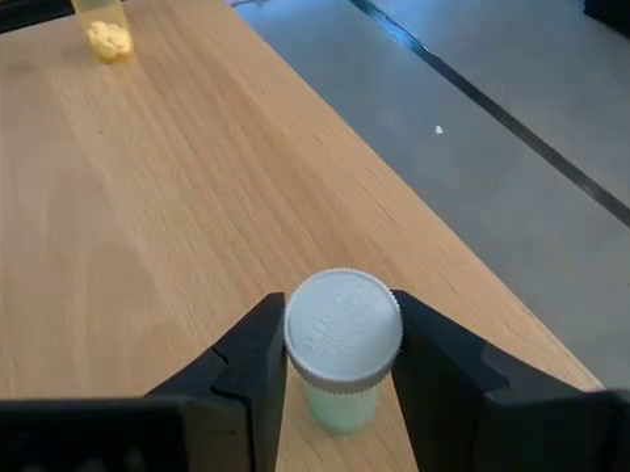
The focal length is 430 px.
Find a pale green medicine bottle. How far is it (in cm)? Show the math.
Position in the image: (341, 328)
Edge pixels: (296, 367), (401, 326)
Apparent size = √((401 - 296)² + (367 - 326)²) = 113 px
Real size ≈ 2.4 cm
Distance from the camera = focal length × real size / apparent size = 430 × 2.4 / 113 = 9.1 cm
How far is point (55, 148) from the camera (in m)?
0.189
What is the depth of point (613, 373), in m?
1.174
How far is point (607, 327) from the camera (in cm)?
124.1
